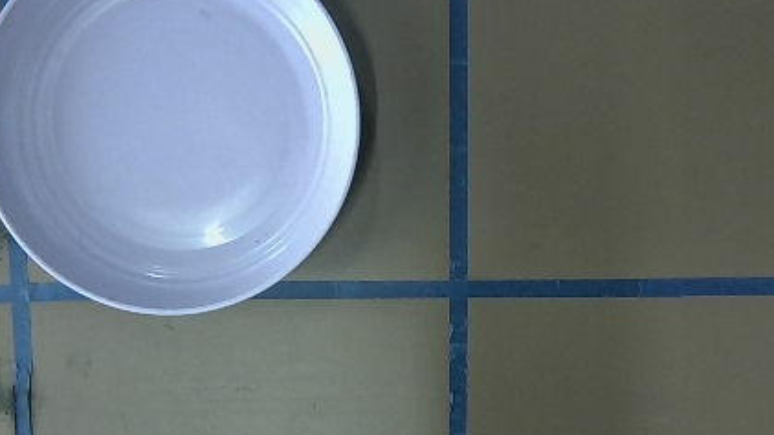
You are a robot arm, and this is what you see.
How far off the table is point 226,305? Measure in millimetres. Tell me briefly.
Its height is 22 mm.
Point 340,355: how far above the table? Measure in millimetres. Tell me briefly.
It's 0 mm up.
